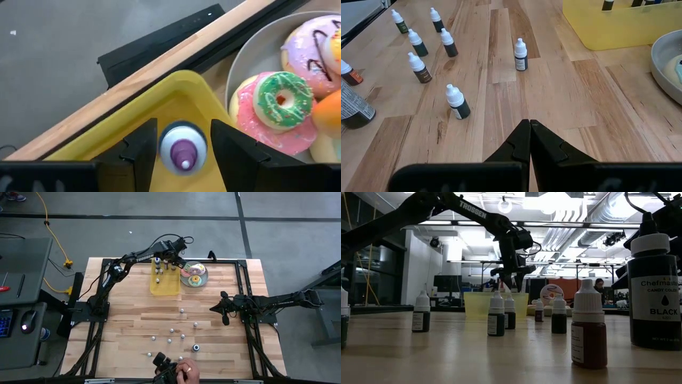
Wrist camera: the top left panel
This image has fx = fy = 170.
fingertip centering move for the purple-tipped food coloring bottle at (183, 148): 0.4 cm to the left, then 0.0 cm down.
